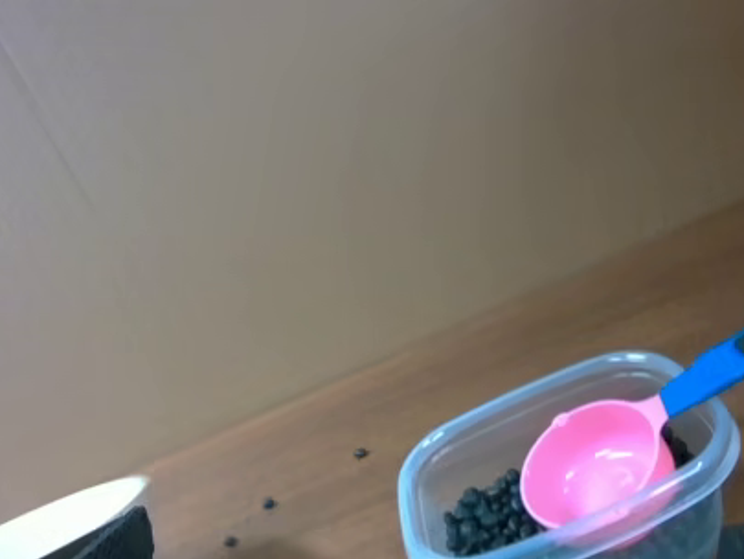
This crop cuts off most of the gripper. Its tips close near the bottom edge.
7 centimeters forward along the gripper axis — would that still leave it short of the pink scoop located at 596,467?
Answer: Yes
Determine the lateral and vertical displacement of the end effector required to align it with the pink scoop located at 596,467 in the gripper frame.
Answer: It's 7.6 centimeters to the right and 11.6 centimeters down.
